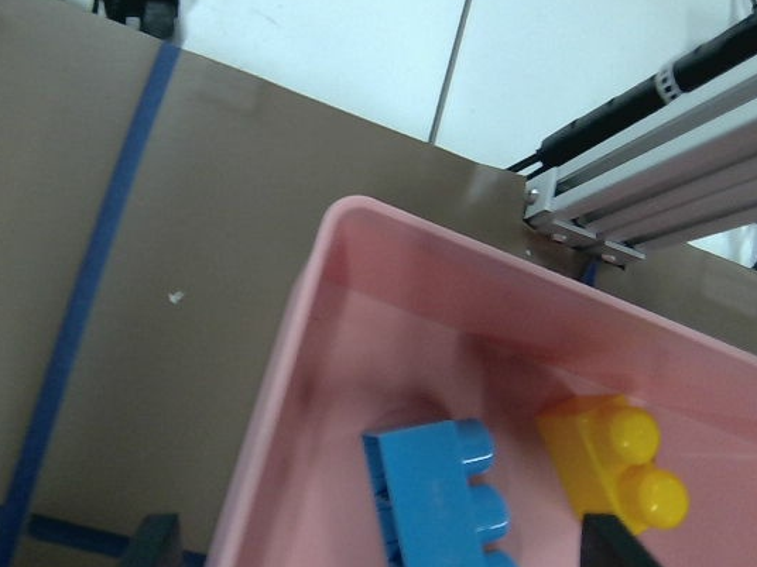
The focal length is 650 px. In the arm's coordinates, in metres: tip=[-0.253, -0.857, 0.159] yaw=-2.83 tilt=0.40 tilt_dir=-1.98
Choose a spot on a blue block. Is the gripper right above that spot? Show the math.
Blue block: at (438, 518)
Spot straight below the gripper: (273, 470)
Offset right in the image ~ 0.069 m
Offset up in the image ~ -0.021 m
Image right, in the arm's axes = (cos(yaw), sin(yaw)) = (cos(-2.83), sin(-2.83)) = (-0.952, -0.307)
Image up, in the arm's axes = (-sin(yaw), cos(yaw)) = (0.307, -0.952)
Move = offset right * image right + offset up * image up = 0.069 * (-0.952, -0.307) + (-0.021) * (0.307, -0.952) = (-0.072, -0.001) m
Goal = tip + move = (-0.253, -0.857) + (-0.072, -0.001) = (-0.325, -0.858) m
Length of the move = sqrt((-0.072)**2 + (-0.001)**2) = 0.072 m
Lined up (within 0.02 m)? 0.072 >= 0.02, so no
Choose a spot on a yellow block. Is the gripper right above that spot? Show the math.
Yellow block: at (602, 440)
Spot straight below the gripper: (273, 470)
Offset right in the image ~ 0.151 m
Offset up in the image ~ 0.011 m
Image right, in the arm's axes = (cos(yaw), sin(yaw)) = (cos(-2.83), sin(-2.83)) = (-0.952, -0.307)
Image up, in the arm's axes = (-sin(yaw), cos(yaw)) = (0.307, -0.952)
Move = offset right * image right + offset up * image up = 0.151 * (-0.952, -0.307) + 0.011 * (0.307, -0.952) = (-0.140, -0.057) m
Goal = tip + move = (-0.253, -0.857) + (-0.140, -0.057) = (-0.393, -0.914) m
Length of the move = sqrt((-0.140)**2 + (-0.057)**2) = 0.151 m
Lined up (within 0.02 m)? 0.151 >= 0.02, so no
